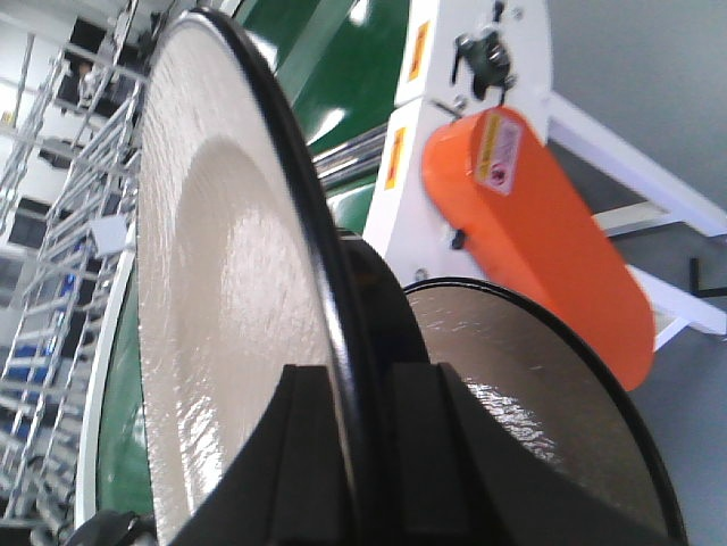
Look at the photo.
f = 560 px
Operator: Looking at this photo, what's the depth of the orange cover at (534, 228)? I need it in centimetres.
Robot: approx. 59.8 centimetres
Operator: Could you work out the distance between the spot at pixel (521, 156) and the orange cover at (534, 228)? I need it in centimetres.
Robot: approx. 8.2 centimetres
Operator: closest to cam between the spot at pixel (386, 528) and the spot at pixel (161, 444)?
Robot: the spot at pixel (386, 528)
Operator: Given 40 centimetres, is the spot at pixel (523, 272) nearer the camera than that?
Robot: no
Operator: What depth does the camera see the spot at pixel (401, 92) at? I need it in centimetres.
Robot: approx. 65.8 centimetres
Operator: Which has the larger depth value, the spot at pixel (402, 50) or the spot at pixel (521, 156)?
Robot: the spot at pixel (402, 50)
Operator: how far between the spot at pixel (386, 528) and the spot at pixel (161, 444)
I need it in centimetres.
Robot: approx. 19.9 centimetres
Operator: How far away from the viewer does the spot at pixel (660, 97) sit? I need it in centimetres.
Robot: approx. 138.2 centimetres
